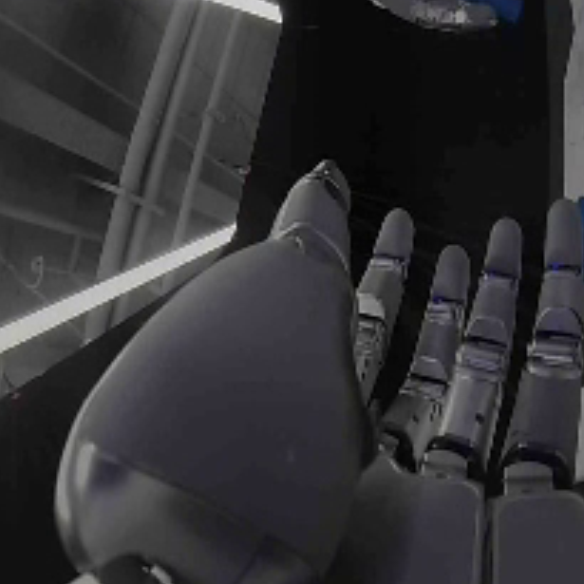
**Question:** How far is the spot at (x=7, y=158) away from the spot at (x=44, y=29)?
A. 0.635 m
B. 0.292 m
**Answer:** A.

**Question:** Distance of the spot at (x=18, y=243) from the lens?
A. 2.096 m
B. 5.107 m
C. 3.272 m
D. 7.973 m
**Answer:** A.

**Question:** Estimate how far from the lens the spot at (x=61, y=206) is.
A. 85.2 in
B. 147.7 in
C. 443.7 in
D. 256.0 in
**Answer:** A.

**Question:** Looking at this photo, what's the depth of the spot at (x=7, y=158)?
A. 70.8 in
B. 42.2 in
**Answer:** A.

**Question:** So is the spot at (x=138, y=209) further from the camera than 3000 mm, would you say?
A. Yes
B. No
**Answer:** B.

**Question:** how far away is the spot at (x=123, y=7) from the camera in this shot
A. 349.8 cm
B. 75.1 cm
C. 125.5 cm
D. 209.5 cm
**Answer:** D.

